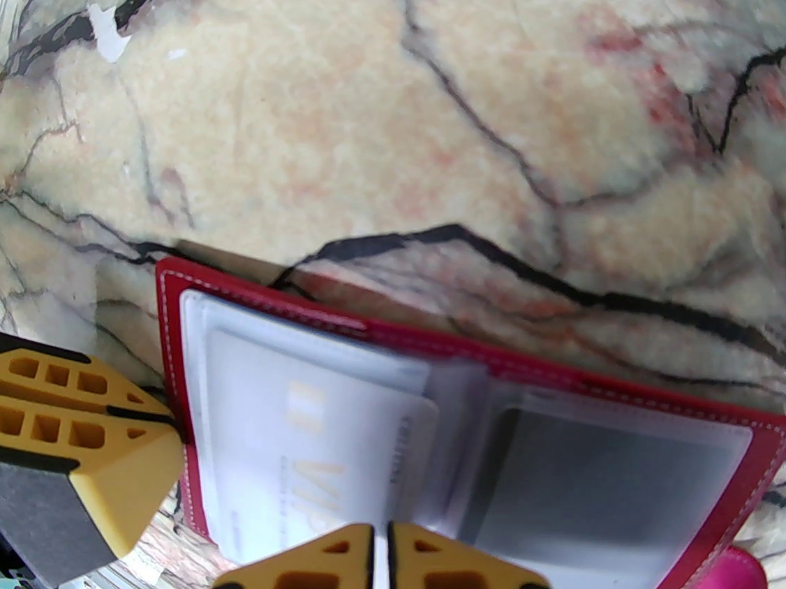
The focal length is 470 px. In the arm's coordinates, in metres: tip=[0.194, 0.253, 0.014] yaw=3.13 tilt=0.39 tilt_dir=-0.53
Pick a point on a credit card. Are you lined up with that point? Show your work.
Credit card: pixel (310, 441)
Going straight down, the gripper lands at: (401, 492)
Error right in the image ≈ -0.022 m
Error up in the image ≈ 0.009 m
Image right, in the arm's axes = (cos(yaw), sin(yaw)) = (cos(3.13), sin(3.13)) = (-1.000, 0.012)
Image up, in the arm's axes = (-sin(yaw), cos(yaw)) = (-0.012, -1.000)
Move = error right × image right + error up × image up = -0.022 × (-1.000, 0.012) + 0.009 × (-0.012, -1.000) = (0.022, -0.009) m
New position = tip + move = (0.194, 0.253) + (0.022, -0.009) = (0.216, 0.244) m
Distance to move = √(0.022² + (-0.009)²) = 0.024 m
Lined up (within 0.02 m)? 0.024 ≥ 0.02, so no
